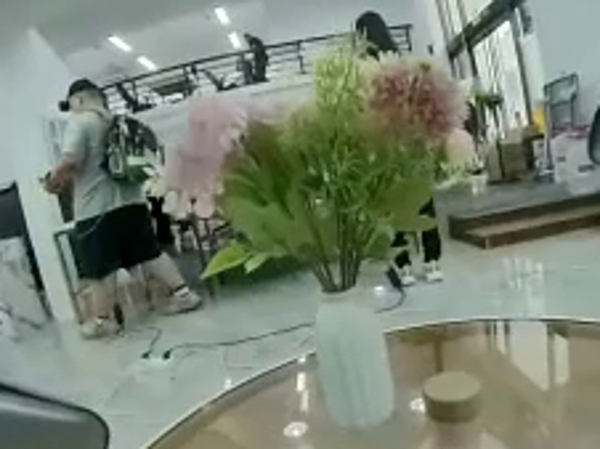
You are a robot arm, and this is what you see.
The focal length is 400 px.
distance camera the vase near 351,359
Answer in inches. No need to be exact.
13
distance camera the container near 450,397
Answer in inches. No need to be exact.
7
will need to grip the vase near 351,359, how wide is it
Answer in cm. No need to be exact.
6
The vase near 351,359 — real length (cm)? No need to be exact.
12
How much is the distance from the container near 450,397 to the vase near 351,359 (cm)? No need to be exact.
15
